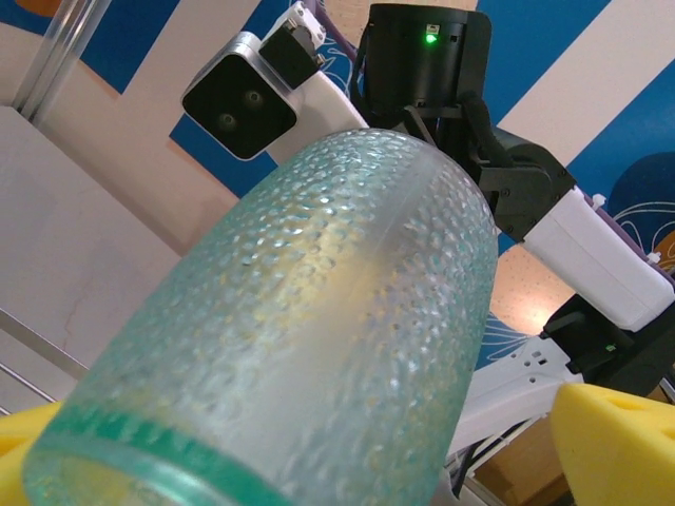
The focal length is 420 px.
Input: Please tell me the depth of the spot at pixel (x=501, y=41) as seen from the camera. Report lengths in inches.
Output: Approximately 24.6 inches
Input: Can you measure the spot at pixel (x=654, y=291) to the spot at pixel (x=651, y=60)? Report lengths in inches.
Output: Approximately 17.8 inches
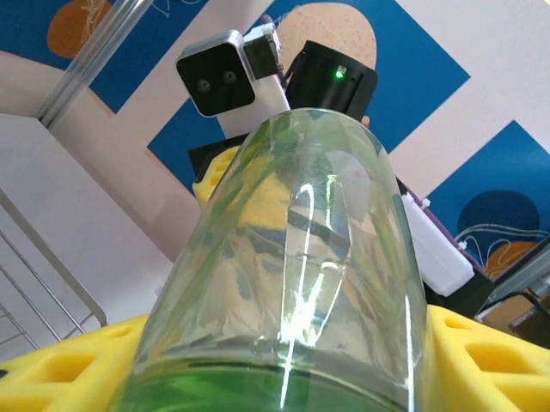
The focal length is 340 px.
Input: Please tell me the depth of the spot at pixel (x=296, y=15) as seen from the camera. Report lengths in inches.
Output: Approximately 28.9 inches
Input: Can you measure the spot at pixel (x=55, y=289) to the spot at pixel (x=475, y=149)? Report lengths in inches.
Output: Approximately 32.4 inches
